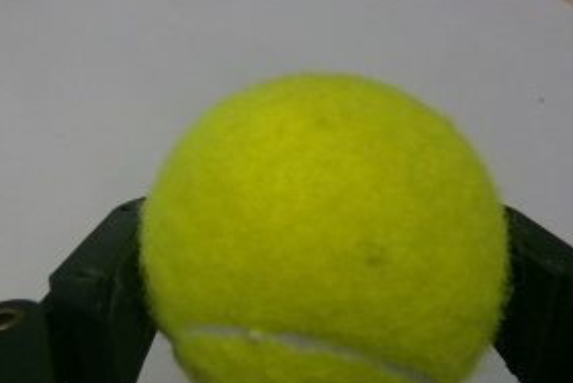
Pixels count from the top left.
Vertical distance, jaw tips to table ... 7.1 centimetres.
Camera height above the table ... 17.7 centimetres.
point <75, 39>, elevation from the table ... 0.0 centimetres.
